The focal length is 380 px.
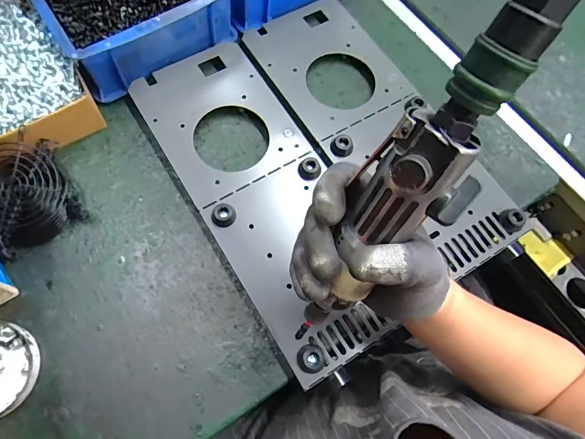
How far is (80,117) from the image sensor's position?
40.1cm

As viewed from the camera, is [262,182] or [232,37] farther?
[232,37]

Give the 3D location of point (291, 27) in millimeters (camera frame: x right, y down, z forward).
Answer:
(-3, -253, 507)

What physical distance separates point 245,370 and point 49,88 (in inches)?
13.91

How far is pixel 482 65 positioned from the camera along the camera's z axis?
16.6 cm

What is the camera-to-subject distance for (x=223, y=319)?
1.252 feet

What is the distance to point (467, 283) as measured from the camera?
67.8 cm

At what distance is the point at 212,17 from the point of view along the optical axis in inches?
17.78

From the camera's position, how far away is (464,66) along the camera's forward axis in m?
0.17

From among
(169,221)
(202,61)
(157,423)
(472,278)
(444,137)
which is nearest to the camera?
(444,137)

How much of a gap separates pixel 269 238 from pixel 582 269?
418mm

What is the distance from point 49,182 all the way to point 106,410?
0.23 meters

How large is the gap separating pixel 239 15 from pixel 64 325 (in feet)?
1.36

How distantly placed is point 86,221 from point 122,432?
212 mm

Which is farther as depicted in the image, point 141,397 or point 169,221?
point 169,221

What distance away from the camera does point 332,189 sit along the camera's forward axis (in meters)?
0.23

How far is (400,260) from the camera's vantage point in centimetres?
21.4

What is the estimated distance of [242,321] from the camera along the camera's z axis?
1.254 feet

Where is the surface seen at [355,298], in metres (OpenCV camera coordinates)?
(0.041, 0.053, 0.258)

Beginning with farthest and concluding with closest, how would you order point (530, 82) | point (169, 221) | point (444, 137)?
point (530, 82) > point (169, 221) > point (444, 137)

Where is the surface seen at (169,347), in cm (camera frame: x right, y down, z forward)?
(-12.0, 12.5, 36.6)

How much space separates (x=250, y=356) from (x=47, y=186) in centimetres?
27.4

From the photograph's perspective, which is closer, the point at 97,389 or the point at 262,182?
the point at 97,389
